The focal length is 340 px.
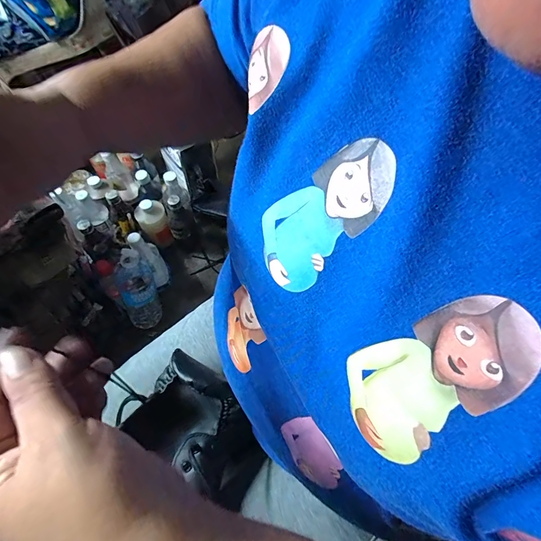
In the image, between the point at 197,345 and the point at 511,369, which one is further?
the point at 197,345

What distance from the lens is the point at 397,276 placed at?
15.5 cm

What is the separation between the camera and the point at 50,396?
0.156 meters

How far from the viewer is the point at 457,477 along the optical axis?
140 millimetres

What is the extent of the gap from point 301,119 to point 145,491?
0.194 meters

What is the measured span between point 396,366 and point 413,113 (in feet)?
0.369

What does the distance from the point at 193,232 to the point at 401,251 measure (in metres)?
0.850

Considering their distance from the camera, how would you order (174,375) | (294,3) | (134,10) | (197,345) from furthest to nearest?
(134,10) > (197,345) > (174,375) > (294,3)

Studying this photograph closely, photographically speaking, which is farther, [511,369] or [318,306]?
[318,306]

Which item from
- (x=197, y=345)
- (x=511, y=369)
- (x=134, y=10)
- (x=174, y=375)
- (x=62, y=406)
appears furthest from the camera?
(x=134, y=10)

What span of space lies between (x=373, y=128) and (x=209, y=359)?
307 mm

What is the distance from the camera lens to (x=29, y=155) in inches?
7.48

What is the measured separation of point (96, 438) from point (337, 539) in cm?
27.1

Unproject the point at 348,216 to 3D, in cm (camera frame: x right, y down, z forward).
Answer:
(4.1, -2.8, 17.8)

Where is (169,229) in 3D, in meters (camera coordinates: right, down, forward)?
(-0.263, -0.106, 0.890)

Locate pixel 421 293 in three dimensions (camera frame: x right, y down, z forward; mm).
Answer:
(67, 10, 152)

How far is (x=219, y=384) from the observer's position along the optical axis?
31.9 cm

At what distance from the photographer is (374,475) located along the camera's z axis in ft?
0.564

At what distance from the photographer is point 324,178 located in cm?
18.4

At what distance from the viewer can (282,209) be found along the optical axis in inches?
7.81

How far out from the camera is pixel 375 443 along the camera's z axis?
164 mm

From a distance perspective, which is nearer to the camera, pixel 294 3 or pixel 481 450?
pixel 481 450

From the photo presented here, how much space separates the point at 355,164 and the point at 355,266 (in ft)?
0.170
